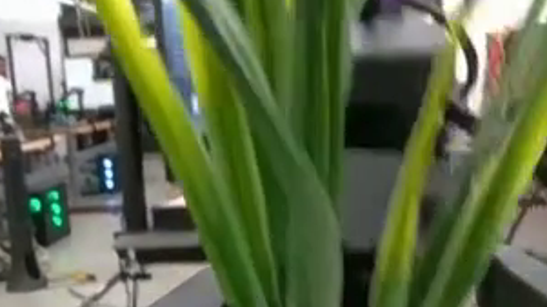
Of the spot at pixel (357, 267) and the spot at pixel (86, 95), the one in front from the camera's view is the spot at pixel (357, 267).
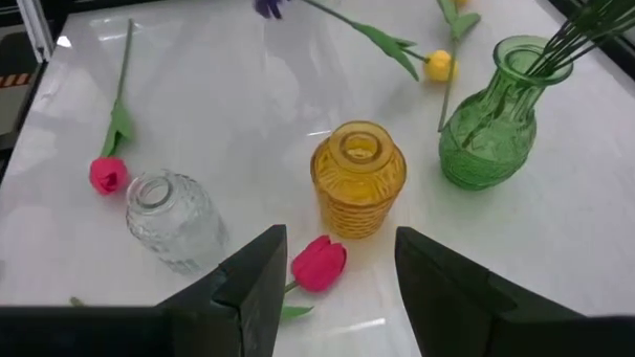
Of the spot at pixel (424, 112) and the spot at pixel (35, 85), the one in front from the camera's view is the spot at pixel (424, 112).
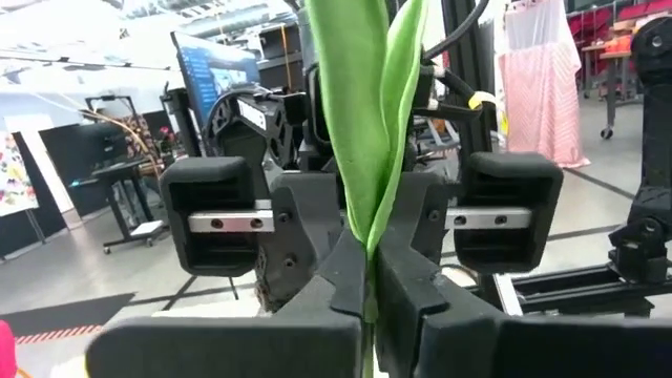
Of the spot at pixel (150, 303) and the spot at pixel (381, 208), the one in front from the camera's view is the spot at pixel (381, 208).
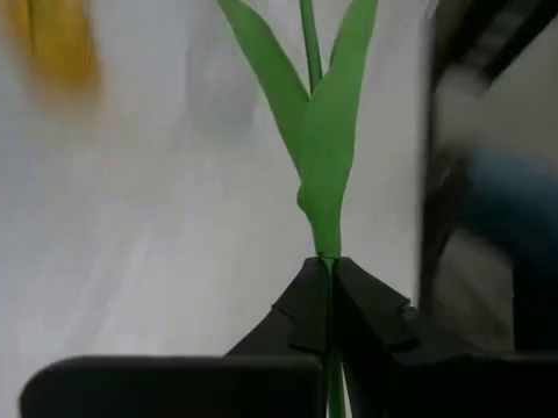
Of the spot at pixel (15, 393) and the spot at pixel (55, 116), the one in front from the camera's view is the spot at pixel (15, 393).
